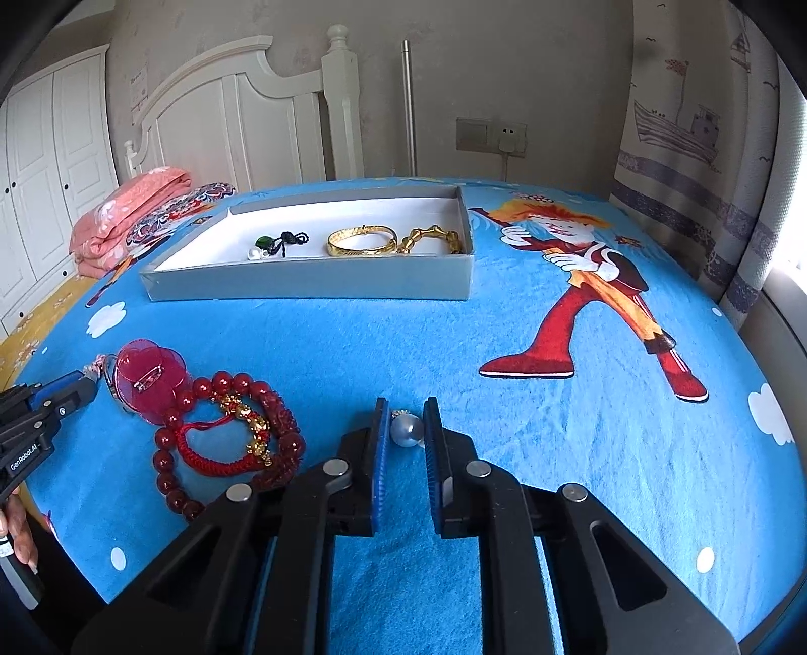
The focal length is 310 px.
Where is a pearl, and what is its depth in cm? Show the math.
Pixel: (404, 428)
Edges: (407, 412), (407, 447)
Apparent size = 447 - 412 = 35 px
Real size ~ 1.4 cm
Depth = focal length * real size / apparent size = 310 * 1.4 / 35 = 12.4 cm
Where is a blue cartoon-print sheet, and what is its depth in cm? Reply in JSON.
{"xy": [584, 362], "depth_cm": 15.2}
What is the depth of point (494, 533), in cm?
5.0
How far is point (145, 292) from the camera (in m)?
0.250
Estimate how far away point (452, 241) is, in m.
0.244
